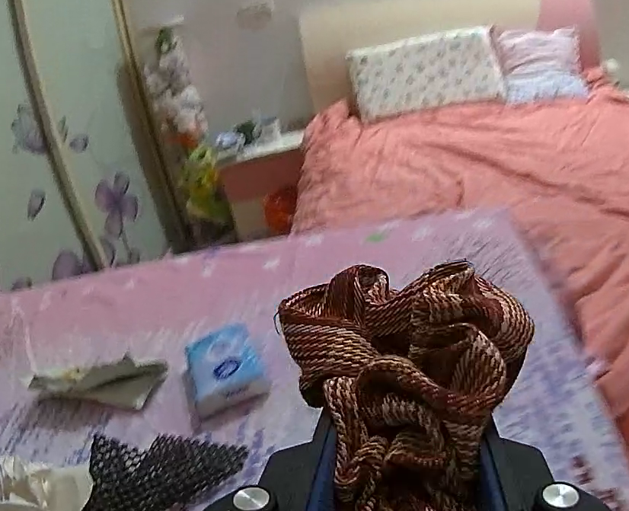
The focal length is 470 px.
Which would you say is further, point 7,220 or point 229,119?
point 229,119

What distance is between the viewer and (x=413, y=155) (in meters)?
1.489

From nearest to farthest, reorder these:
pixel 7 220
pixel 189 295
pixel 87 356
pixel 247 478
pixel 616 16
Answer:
pixel 247 478 → pixel 87 356 → pixel 189 295 → pixel 7 220 → pixel 616 16

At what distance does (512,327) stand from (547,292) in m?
0.264

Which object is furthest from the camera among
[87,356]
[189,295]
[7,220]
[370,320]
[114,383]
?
[7,220]

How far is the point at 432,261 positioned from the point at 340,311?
0.294 metres

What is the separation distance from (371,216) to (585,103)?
48.96 inches

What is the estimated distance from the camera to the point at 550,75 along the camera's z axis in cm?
181.8

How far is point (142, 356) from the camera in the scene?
39.4 centimetres

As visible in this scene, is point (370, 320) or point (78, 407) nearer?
point (370, 320)

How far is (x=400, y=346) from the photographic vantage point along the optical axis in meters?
0.121

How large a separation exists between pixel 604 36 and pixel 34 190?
2.627 meters

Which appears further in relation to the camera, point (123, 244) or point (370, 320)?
point (123, 244)

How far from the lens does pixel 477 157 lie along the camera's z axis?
136.0 cm

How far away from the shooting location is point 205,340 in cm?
35.2

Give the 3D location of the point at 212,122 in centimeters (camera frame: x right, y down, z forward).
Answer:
(-53.3, -66.4, 228.2)

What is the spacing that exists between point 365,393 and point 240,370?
0.724 ft

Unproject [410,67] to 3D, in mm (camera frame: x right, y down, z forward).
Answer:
(381, -818, 1891)

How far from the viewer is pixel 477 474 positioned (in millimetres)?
89

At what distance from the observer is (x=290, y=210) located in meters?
1.877

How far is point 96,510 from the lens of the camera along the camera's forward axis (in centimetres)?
23.4

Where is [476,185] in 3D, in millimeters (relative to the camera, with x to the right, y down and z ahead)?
(420, -190, 1181)

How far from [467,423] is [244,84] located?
2.304 meters
